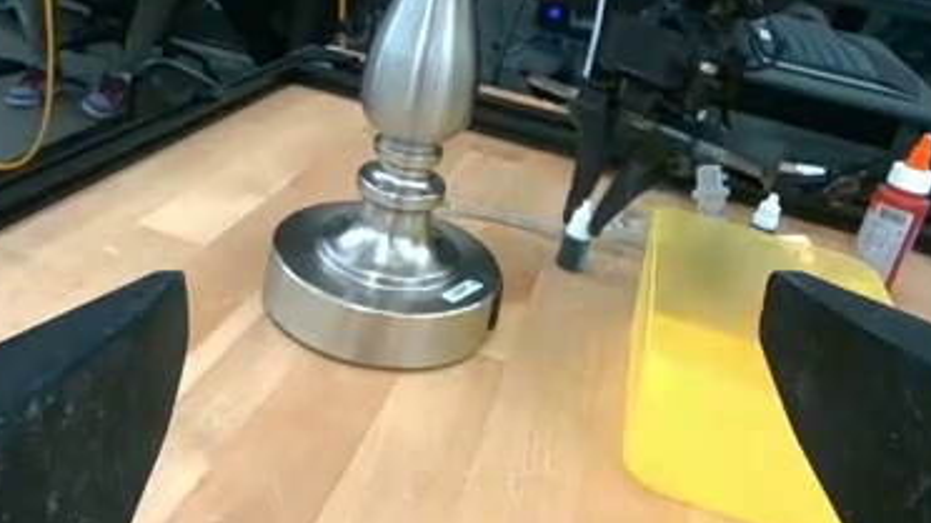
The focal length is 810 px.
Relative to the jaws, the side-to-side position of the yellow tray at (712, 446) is 122 millimetres to the right.
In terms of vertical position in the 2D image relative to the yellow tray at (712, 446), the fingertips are further up.
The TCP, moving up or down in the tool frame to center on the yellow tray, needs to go 180 millimetres down.
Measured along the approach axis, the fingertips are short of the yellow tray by 196 millimetres.
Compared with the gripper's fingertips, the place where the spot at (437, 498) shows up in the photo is lower.
